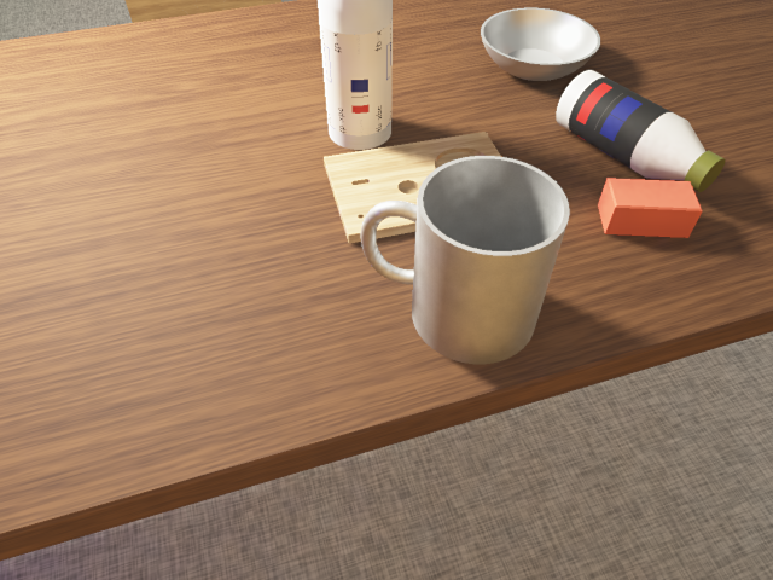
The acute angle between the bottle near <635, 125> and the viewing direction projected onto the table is 37°.
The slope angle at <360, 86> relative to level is 90°.
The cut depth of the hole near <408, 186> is 0.3 in.
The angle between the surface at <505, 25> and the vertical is 31°.
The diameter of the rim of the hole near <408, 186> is 0.7 in.
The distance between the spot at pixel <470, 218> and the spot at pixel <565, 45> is 13.6 in.
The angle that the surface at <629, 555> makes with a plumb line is 90°.
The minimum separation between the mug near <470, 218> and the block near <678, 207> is 3.6 in.
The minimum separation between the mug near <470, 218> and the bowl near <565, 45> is 9.6 in.
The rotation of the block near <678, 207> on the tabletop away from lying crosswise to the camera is 4°.
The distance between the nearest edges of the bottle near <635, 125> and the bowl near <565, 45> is 1.5 in.
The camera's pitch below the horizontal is 49°.
